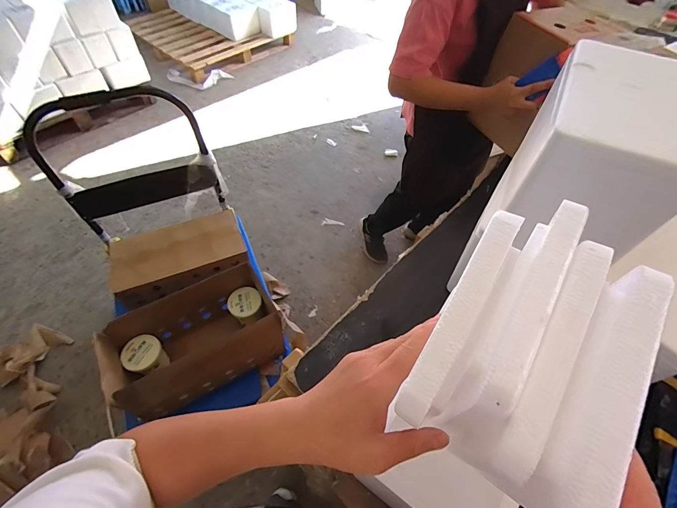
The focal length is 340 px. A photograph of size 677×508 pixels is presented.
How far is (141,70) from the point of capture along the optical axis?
7.481ft

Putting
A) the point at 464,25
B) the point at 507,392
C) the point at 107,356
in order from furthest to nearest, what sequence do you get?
1. the point at 107,356
2. the point at 464,25
3. the point at 507,392

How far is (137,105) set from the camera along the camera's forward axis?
7.477ft

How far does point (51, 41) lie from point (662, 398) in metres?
2.854

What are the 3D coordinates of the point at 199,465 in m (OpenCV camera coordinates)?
(-0.121, 0.184, 0.296)

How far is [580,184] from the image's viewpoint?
1.309 feet

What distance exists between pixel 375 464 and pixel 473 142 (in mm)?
1114

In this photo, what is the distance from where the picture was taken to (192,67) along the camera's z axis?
2459 mm

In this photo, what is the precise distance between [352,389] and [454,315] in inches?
4.04

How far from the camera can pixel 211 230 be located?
4.508 feet

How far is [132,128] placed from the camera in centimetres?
216.3

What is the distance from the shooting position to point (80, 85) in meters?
2.044

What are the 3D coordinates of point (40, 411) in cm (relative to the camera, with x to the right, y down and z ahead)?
(-106.7, 56.2, 121.3)

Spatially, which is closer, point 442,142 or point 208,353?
point 208,353

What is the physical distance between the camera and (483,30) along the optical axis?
0.822m

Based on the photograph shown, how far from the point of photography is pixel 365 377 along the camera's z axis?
0.878ft

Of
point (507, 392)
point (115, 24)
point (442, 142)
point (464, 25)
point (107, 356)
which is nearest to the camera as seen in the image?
point (507, 392)

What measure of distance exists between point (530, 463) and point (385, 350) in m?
0.128

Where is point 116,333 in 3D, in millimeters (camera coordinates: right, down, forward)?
(-667, 239, 1017)

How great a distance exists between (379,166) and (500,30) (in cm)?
128.5

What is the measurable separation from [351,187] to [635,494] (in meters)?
1.899

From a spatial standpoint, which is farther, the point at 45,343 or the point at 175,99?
the point at 45,343

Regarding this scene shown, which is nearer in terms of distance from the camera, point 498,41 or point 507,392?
point 507,392
